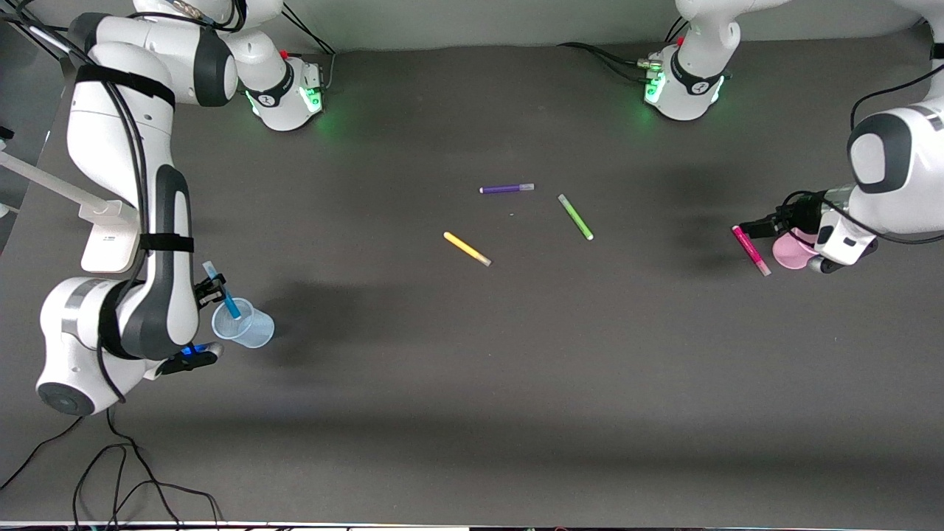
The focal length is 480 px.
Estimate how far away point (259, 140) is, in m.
1.262
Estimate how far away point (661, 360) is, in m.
1.020
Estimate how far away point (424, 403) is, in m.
1.014
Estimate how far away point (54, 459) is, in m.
1.010
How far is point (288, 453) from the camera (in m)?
0.988
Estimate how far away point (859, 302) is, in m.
1.042
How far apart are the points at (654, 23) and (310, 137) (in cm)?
96.2
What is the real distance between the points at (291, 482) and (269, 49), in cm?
93.3
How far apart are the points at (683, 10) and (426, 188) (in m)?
0.658
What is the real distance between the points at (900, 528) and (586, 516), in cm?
57.4
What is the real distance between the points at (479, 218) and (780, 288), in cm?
69.1
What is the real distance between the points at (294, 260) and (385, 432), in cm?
45.4
